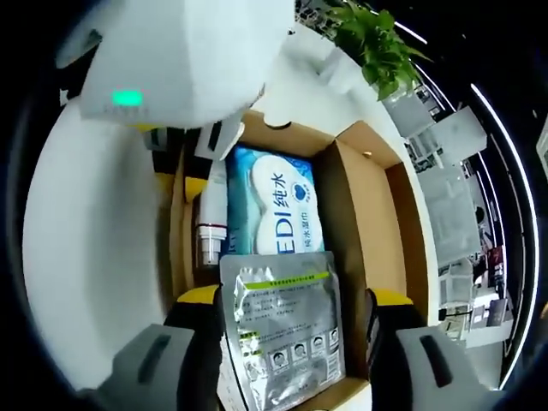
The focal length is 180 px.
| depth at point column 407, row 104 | 117.2 centimeters |
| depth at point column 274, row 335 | 11.7 centimeters |
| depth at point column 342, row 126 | 40.8 centimeters |
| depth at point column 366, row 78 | 36.6 centimeters |
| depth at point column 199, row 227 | 14.9 centimeters |
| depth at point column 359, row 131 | 19.2 centimeters |
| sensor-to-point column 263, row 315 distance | 11.8 centimeters |
